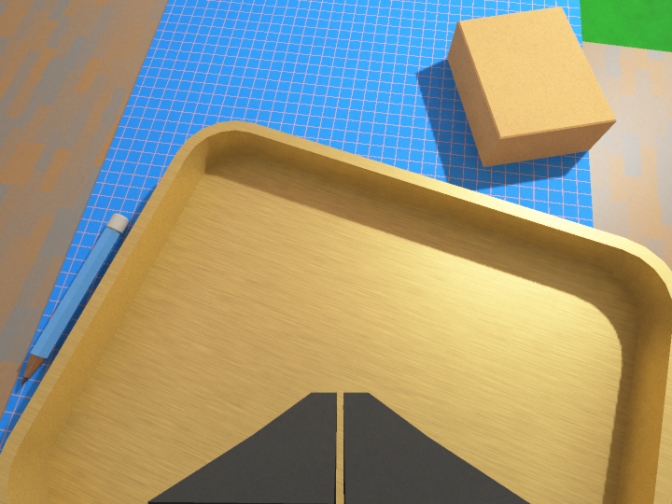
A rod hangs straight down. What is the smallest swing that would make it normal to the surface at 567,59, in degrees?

0°.

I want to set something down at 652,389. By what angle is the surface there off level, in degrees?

90°.

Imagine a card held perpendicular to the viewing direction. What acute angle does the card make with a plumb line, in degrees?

70°.

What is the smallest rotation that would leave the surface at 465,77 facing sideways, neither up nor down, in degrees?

0°.

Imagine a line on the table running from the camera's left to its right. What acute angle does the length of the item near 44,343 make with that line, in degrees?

70°.

